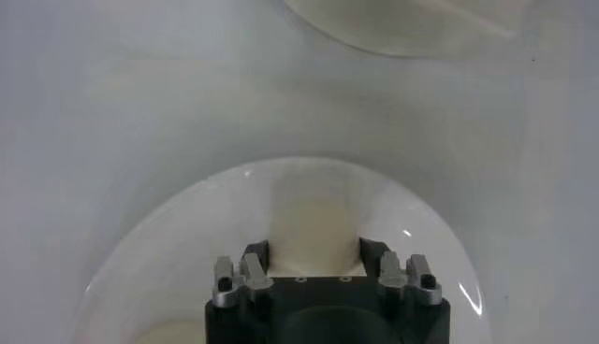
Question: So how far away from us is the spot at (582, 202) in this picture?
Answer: 31.4 cm.

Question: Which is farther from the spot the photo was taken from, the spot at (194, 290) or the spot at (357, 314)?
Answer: The spot at (194, 290).

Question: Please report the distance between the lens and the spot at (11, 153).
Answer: 20.6 cm.

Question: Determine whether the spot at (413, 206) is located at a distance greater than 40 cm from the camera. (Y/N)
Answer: N.

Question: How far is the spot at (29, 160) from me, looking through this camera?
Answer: 20.8 cm.

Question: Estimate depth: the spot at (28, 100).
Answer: 20.9 cm.

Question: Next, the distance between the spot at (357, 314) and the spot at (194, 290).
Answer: 13.7 cm.

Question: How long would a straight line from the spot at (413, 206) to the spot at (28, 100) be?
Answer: 28.8 cm.

